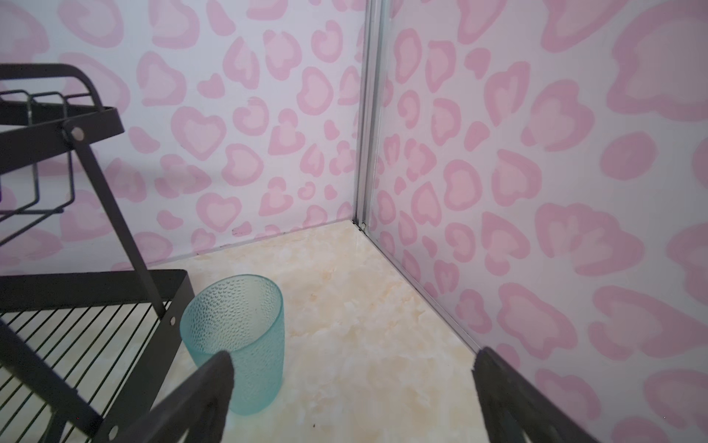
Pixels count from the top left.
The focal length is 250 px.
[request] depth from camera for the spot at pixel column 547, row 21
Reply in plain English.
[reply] 0.245 meters, roughly.
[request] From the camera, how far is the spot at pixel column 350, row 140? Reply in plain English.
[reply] I'd estimate 0.517 meters.
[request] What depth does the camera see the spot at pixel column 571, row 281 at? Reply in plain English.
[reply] It's 0.266 meters away.
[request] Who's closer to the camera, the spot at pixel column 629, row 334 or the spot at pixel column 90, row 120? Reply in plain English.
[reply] The spot at pixel column 90, row 120 is closer.
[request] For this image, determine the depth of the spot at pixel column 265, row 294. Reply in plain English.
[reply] Close to 0.247 meters.
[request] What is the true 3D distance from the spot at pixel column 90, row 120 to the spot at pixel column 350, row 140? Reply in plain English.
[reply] Best guess: 0.397 meters.
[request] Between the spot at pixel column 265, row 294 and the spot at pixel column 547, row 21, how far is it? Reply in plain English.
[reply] Looks like 0.379 meters.
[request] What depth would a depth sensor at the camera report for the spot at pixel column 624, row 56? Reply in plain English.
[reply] The spot at pixel column 624, row 56 sits about 0.207 meters away.
